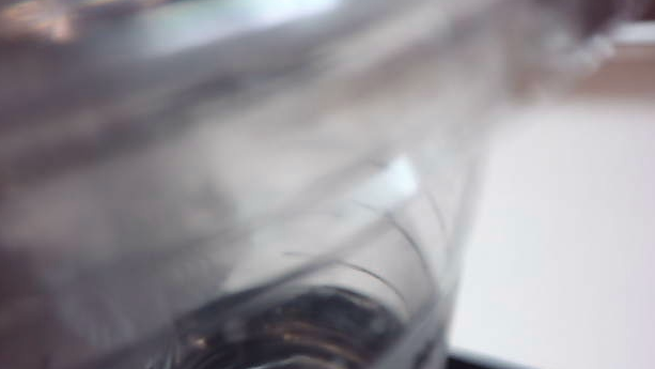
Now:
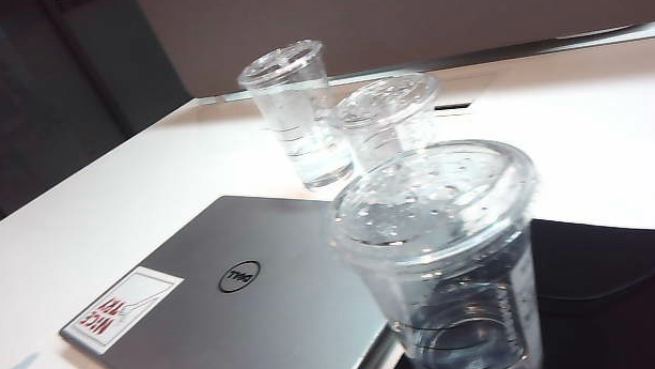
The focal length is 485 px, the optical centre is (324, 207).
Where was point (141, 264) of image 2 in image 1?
out of view
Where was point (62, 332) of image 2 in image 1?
out of view
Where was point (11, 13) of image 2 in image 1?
out of view
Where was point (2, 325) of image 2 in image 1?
out of view
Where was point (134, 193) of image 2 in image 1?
out of view
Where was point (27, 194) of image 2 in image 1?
out of view
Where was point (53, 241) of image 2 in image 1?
out of view
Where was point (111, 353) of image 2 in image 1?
out of view
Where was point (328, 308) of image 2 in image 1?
out of view
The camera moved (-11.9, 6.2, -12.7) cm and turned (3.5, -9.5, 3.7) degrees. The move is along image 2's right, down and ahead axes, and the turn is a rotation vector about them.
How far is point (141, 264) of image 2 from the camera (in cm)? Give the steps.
In image 1: out of view, so can't triangulate
Depth by eye ≈ 52.2 cm
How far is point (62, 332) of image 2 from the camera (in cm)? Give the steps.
In image 1: out of view, so can't triangulate
Depth by eye ≈ 46.3 cm
